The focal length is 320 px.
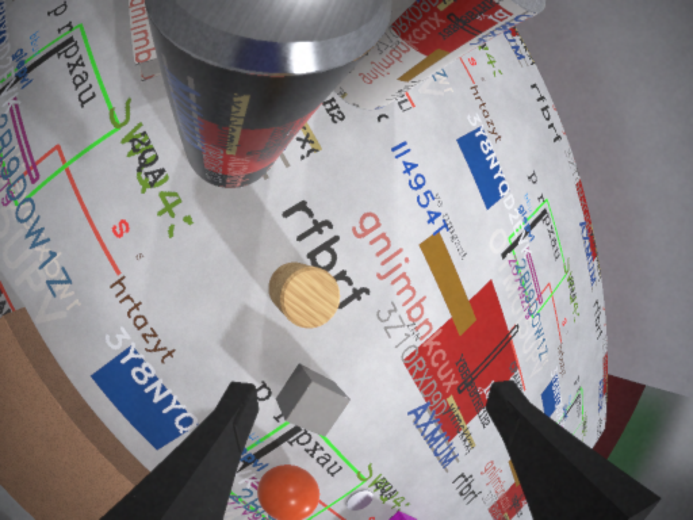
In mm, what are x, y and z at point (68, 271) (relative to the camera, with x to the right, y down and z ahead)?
(-156, 6, 130)

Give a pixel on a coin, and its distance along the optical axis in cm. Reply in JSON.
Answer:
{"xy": [359, 500], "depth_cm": 21.0}

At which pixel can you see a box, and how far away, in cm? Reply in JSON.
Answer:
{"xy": [54, 434], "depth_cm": 10.4}

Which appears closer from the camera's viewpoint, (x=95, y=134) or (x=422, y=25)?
(x=422, y=25)

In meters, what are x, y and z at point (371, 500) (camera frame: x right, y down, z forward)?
(0.021, 0.204, 0.215)

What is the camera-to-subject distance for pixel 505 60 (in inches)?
9.90

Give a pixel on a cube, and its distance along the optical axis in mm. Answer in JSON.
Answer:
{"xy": [311, 401], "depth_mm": 162}

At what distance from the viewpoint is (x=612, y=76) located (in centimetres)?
28.8

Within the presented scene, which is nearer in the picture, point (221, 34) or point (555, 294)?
point (221, 34)

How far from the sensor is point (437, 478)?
0.25 metres

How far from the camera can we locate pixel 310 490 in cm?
15.9

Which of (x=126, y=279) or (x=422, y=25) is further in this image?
(x=126, y=279)

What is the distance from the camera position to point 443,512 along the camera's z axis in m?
0.26

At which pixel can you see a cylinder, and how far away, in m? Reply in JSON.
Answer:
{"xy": [305, 294], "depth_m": 0.147}

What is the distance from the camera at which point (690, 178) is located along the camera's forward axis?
25.1cm

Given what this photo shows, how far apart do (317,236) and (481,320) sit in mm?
157

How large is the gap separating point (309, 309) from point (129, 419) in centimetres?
13.7

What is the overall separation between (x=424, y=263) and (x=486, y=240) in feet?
0.22

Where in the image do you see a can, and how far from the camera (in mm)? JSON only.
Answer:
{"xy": [255, 73], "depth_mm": 46}

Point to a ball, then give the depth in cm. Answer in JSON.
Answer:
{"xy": [288, 493], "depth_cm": 15.1}

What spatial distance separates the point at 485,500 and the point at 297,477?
287 millimetres

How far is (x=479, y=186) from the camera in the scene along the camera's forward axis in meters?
0.24

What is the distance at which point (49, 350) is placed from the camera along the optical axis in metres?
0.12
